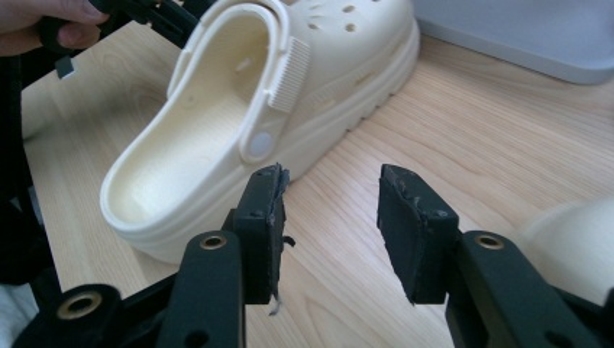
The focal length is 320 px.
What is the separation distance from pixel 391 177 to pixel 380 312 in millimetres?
104

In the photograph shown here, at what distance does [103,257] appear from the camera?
0.228m

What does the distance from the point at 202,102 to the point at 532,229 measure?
0.722 ft

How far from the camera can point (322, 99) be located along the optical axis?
0.653ft

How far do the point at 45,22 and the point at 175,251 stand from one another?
0.189 metres

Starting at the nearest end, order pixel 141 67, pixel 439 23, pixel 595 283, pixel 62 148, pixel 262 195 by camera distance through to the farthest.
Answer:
1. pixel 262 195
2. pixel 595 283
3. pixel 439 23
4. pixel 62 148
5. pixel 141 67

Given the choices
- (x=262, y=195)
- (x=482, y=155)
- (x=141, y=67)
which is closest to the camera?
(x=262, y=195)

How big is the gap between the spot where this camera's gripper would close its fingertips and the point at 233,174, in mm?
84

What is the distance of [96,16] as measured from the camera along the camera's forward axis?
206mm

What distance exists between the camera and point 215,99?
22.9cm

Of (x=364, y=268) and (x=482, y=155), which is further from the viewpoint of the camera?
(x=482, y=155)

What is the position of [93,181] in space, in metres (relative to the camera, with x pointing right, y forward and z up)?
(-0.187, 0.274, -0.007)

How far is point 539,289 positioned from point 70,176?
346 millimetres

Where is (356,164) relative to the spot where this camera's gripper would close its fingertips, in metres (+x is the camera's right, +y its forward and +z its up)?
(0.026, 0.107, 0.013)

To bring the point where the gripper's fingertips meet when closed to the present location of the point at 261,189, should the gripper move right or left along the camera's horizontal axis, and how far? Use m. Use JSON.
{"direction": "left", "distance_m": 0.021}

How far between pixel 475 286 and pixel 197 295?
0.052 metres

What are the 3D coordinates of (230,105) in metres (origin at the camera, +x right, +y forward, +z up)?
(-0.055, 0.232, 0.050)

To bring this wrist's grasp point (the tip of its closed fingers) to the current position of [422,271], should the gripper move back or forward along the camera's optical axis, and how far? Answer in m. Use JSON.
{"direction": "back", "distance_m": 0.038}

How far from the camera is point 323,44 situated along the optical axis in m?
0.184

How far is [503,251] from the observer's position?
0.213 ft

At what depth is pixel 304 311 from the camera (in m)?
0.175

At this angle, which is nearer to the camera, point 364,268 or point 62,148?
point 364,268

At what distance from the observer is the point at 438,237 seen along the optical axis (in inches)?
2.82

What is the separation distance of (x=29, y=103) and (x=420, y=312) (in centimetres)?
47.4

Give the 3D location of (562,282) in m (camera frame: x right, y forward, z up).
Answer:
(0.126, 0.153, -0.053)

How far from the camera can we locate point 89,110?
0.337 meters

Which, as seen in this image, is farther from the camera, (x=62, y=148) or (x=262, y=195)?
(x=62, y=148)
